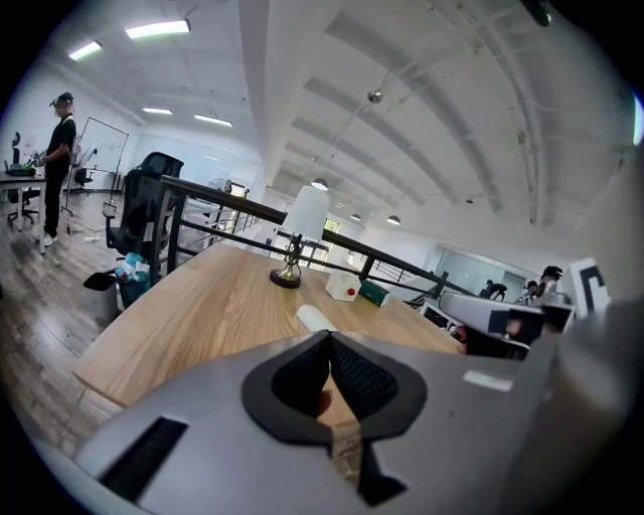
Query: Along the viewing direction, how far away is point (344, 275), in m? A rough figure will do. Answer in JSON.
Result: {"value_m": 0.7}
Query: camera to point (323, 180) distance pls
(in m) A rough figure will do. Answer in JSON.
Result: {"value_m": 4.1}
Query: distance camera point (214, 170)
(in m) A rough figure will do. Answer in JSON.
Result: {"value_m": 3.9}
Query: Range to point (283, 283), in m? A rough figure will do. Answer in JSON.
Result: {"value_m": 0.6}
Query: What is the depth value of point (356, 128), in m? A rough figure will do. Answer in JSON.
Result: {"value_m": 3.0}
